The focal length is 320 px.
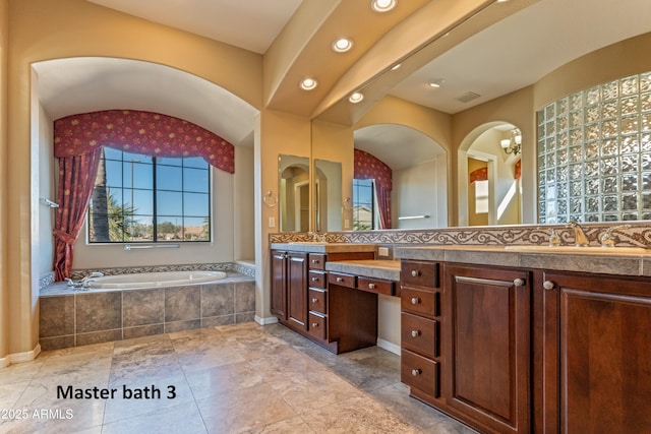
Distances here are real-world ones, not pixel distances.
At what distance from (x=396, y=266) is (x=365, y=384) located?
81cm

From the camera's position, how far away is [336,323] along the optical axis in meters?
2.71

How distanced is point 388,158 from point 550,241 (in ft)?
5.08

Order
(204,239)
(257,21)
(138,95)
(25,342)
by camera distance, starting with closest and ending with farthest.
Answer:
(25,342)
(257,21)
(138,95)
(204,239)

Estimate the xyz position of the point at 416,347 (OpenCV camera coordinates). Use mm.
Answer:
(524, 750, 1852)

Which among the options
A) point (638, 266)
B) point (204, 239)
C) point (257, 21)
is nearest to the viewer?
point (638, 266)

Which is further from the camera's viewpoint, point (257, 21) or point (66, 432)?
point (257, 21)

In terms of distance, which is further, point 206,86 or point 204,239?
point 204,239

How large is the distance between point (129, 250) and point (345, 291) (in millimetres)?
3056

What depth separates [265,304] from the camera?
11.9 feet

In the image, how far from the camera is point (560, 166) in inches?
70.1

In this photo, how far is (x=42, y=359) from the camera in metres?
2.61

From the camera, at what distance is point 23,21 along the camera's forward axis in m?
2.63

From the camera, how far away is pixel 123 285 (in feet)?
10.7

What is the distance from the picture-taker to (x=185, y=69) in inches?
127

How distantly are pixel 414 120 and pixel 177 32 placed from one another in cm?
251

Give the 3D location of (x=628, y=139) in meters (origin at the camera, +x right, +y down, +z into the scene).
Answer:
(1.44, -0.37, 1.53)

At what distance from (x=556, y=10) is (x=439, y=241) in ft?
4.94

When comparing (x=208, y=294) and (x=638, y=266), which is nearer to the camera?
(x=638, y=266)

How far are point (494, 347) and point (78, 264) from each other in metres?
4.48

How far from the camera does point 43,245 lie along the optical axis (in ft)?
11.2

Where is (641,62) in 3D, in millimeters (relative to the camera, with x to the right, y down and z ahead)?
(1482, -725, 1509)

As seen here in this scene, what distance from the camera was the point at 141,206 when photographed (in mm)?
4379
